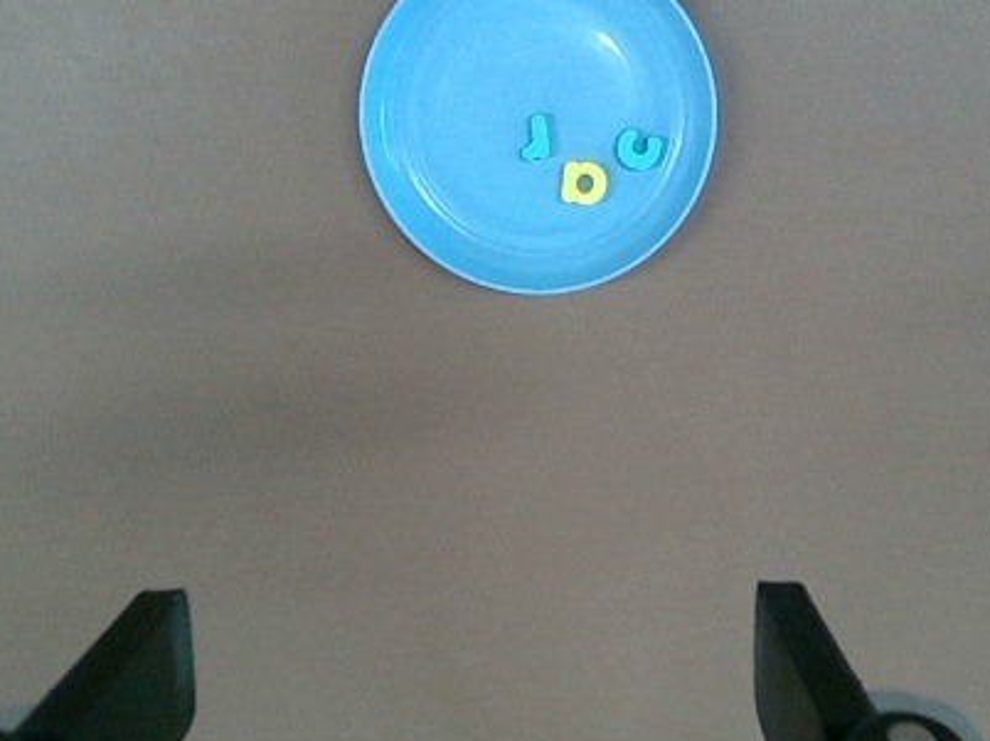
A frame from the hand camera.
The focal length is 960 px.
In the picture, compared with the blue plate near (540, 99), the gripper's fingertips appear lower.
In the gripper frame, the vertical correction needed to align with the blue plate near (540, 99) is 4.4 inches up.
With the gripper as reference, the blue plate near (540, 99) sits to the right.
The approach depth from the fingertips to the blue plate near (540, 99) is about 15.4 inches.
